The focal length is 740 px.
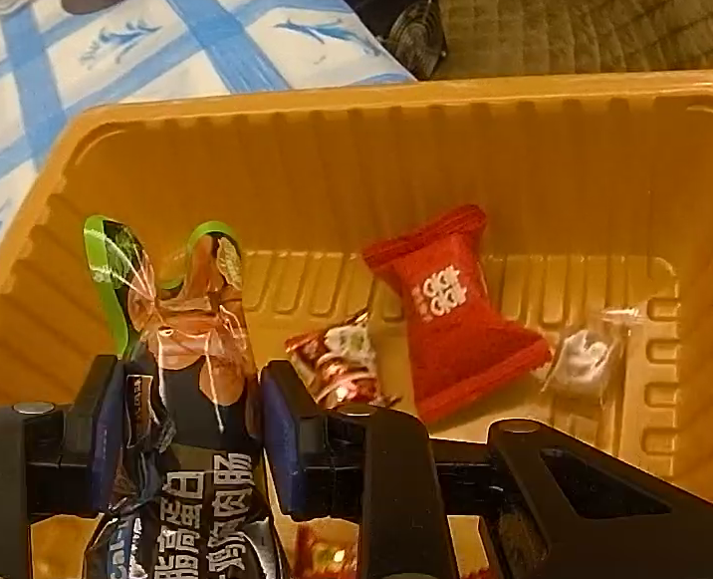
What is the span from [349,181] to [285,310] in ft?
0.187

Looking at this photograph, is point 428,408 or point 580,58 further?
point 580,58

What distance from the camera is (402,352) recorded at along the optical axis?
0.882 feet

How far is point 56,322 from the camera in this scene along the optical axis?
0.271 meters

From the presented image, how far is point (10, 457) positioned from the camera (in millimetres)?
78

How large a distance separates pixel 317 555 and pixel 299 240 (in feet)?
0.431

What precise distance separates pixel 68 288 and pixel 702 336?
23.3 centimetres

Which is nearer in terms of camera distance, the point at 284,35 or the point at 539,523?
the point at 539,523

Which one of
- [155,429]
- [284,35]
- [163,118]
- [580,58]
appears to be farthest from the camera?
[580,58]

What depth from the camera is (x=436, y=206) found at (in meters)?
0.272

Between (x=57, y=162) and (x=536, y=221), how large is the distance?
189 millimetres

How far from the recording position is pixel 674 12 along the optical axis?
24.55 inches

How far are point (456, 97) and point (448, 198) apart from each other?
0.041 meters

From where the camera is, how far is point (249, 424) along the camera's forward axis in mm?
130

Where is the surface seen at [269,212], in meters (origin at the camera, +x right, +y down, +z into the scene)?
(-0.035, -0.031, 0.296)

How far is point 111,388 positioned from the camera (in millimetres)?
114

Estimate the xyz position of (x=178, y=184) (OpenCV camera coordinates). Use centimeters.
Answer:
(-7.2, -4.3, 29.7)

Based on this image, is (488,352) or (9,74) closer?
(488,352)

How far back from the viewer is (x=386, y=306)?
0.279 m

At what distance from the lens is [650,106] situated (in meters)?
0.223

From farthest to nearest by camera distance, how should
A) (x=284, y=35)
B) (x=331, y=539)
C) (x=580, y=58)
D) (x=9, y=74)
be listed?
(x=580, y=58) > (x=9, y=74) > (x=284, y=35) > (x=331, y=539)

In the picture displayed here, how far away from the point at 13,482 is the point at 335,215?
22.3 centimetres

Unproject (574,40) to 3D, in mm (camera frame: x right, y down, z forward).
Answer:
(252, -266, 778)
